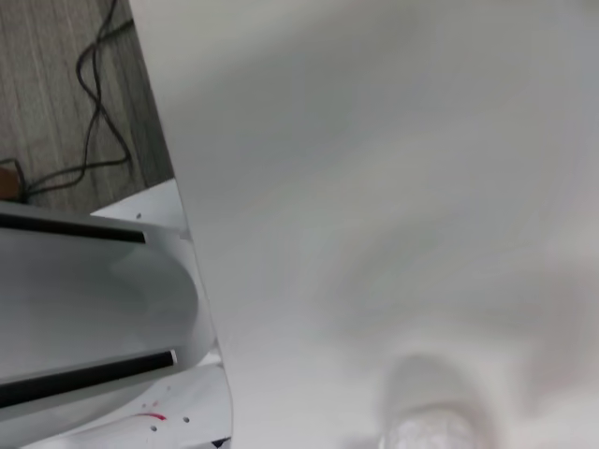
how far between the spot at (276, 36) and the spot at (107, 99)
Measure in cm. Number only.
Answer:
115.3
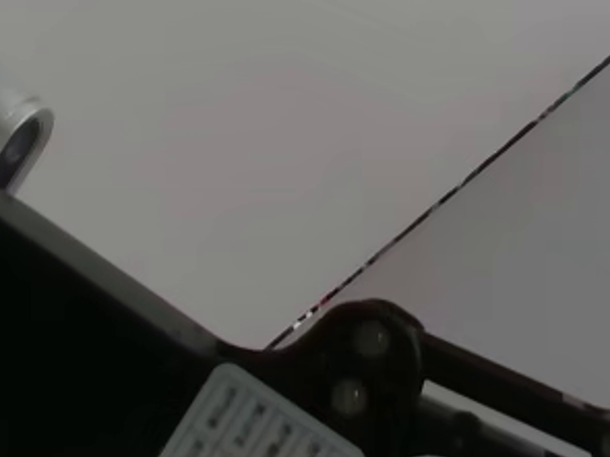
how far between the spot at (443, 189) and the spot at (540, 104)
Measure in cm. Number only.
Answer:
9.2
